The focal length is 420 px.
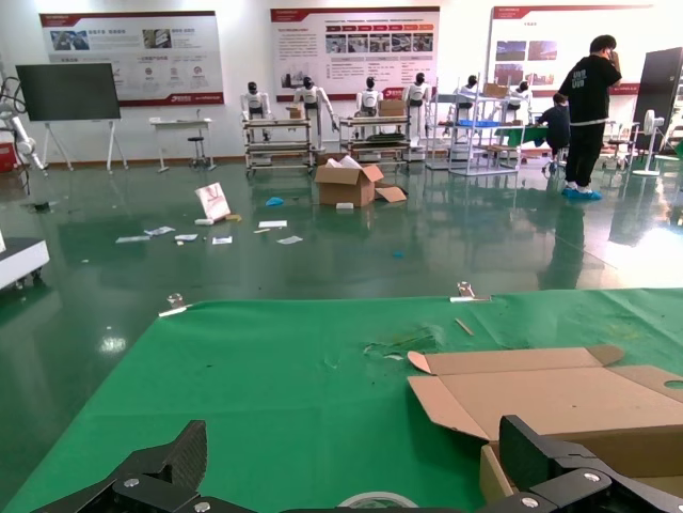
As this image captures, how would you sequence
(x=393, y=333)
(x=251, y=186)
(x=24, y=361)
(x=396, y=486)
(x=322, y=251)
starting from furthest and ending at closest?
1. (x=251, y=186)
2. (x=322, y=251)
3. (x=24, y=361)
4. (x=393, y=333)
5. (x=396, y=486)

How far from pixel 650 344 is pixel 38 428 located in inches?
67.48

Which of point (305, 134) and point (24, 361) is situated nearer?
point (24, 361)

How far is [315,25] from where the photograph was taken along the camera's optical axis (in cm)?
545.9

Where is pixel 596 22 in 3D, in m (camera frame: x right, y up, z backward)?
(3.342, 3.001, -5.374)

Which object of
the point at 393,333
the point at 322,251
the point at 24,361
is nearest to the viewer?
the point at 393,333

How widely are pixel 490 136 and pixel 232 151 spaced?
3.582m

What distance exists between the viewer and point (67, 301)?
2.314 m

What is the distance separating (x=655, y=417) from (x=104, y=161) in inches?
266.27

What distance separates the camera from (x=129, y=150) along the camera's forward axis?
19.195 feet

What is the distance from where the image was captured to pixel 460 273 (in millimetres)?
2738

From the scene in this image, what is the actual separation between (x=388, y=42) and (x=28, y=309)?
5209 mm

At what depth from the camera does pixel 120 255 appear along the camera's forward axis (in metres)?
3.000

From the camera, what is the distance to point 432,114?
5.697 metres

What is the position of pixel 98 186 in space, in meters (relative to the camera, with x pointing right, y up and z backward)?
(-2.943, 0.832, -5.097)

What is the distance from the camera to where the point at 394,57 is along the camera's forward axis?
565.8 centimetres

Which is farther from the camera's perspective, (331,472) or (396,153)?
(396,153)

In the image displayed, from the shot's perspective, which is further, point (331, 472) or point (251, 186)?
point (251, 186)

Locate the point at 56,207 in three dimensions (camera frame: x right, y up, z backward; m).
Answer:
(-2.868, 0.472, -4.207)

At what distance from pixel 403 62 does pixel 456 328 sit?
571.6 centimetres

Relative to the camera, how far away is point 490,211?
4.040 metres

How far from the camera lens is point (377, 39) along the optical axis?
5.576 meters

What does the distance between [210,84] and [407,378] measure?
5.740 m
